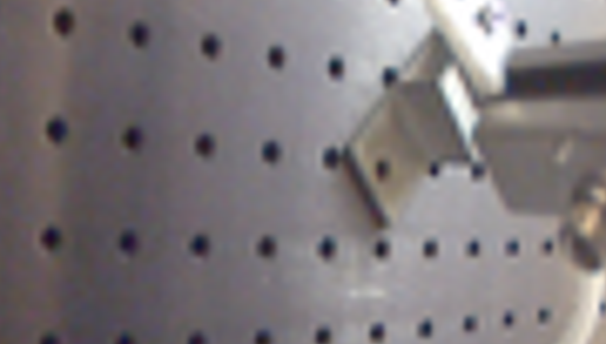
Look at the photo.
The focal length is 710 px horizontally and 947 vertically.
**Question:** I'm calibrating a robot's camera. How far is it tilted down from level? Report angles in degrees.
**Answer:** 59

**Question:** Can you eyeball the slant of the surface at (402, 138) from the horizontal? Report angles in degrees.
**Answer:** 2

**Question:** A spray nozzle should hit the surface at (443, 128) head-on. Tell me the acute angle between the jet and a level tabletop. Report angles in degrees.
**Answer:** 2

